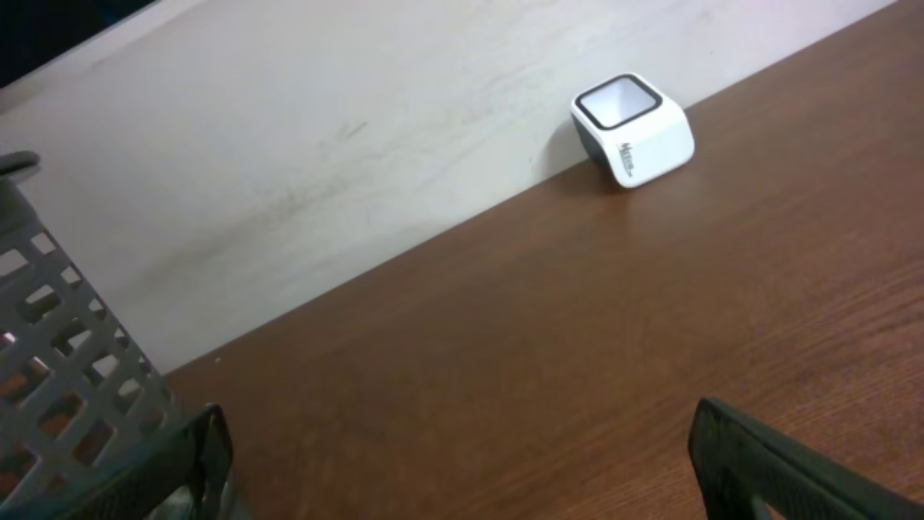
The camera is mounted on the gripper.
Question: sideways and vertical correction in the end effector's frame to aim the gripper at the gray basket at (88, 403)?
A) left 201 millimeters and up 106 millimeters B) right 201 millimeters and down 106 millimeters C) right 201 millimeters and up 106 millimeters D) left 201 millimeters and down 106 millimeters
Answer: D) left 201 millimeters and down 106 millimeters

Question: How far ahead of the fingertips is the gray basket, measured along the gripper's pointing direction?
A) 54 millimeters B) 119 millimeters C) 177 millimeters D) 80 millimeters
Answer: B) 119 millimeters

